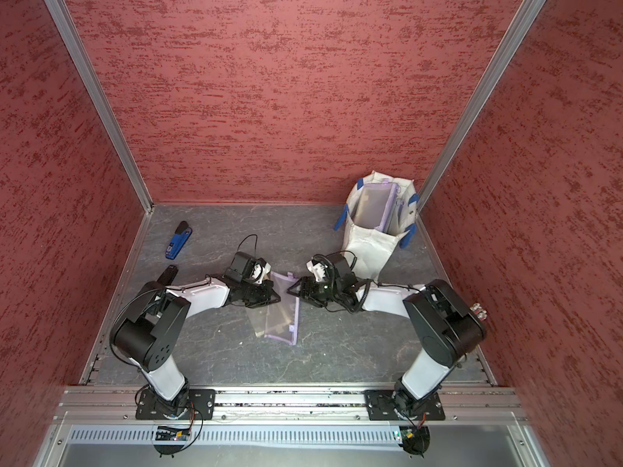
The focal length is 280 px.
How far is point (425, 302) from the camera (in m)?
0.502
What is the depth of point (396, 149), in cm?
104.8
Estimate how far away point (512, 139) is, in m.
0.790
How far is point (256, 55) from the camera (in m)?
0.800
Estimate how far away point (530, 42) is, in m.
0.735
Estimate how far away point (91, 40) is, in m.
0.783
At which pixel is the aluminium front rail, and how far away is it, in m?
(463, 404), 0.769 m
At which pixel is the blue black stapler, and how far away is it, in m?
(183, 231), 1.119 m
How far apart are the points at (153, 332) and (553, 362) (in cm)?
90.6
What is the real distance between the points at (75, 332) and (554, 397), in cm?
124.1
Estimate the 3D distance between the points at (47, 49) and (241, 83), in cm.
49.2
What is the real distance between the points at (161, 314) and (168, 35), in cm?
73.1
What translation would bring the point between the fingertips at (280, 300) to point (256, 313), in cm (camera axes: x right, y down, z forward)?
-7.6, 4.8, 2.8
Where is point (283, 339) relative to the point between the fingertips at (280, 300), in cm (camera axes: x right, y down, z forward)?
0.8, 10.7, -4.4
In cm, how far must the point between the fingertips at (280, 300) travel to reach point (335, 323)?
19.2
